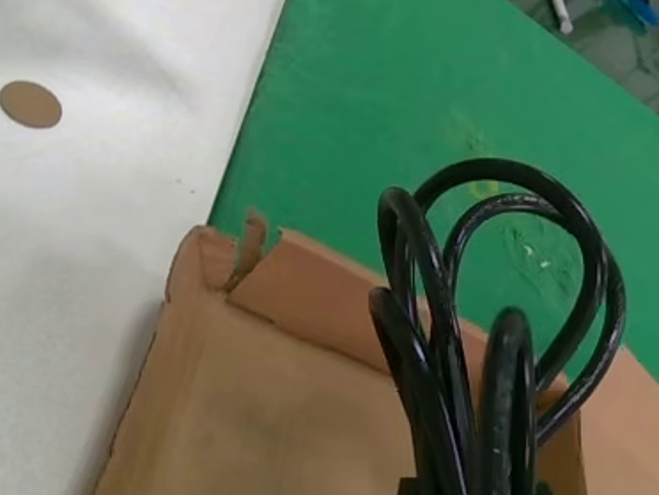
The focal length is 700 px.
- the box floor at pixel x=248, y=481 camera depth: 28.4 centimetres
- the spot at x=525, y=105 camera depth: 60.5 centimetres
- the spot at x=167, y=57 camera depth: 39.6 centimetres
- the spot at x=325, y=364 camera depth: 33.3 centimetres
- the spot at x=558, y=77 camera depth: 68.3 centimetres
